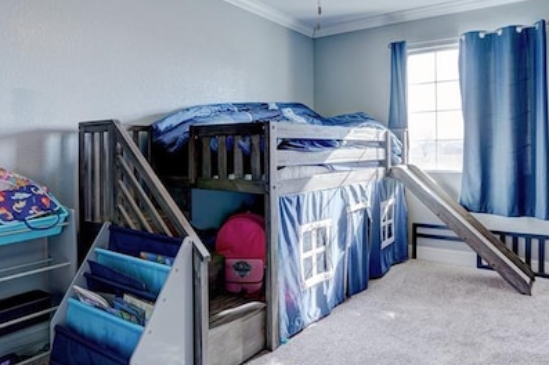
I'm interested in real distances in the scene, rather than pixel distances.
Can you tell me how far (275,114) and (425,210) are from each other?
1.94 m

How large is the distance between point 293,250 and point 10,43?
1963mm

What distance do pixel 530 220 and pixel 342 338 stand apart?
2.11m

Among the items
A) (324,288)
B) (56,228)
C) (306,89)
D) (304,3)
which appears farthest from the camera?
(306,89)

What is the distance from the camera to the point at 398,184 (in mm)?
3829

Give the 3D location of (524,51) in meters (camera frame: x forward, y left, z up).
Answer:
(3.12, -2.14, 1.12)

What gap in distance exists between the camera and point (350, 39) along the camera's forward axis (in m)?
4.27

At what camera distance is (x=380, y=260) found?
11.2 ft

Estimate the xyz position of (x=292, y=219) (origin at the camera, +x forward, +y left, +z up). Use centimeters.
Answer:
(247, -12, -22)

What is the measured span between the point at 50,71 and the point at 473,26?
3401 millimetres

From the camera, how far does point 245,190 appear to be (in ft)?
7.91

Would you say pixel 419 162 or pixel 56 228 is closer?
pixel 56 228

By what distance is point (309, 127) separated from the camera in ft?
8.22

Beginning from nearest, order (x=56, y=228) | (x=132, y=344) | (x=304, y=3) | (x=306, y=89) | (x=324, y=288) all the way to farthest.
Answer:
(x=132, y=344) < (x=56, y=228) < (x=324, y=288) < (x=304, y=3) < (x=306, y=89)

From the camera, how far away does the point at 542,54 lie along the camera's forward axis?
301 centimetres

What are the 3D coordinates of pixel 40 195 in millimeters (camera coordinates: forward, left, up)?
(2313, 1218, -58)

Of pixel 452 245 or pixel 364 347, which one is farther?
pixel 452 245

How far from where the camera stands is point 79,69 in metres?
2.63

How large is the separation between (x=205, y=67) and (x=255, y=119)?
89cm

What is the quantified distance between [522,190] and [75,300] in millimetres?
3336

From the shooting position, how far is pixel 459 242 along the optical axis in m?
3.71

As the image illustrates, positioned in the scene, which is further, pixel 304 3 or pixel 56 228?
pixel 304 3

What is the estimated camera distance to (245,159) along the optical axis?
254 centimetres
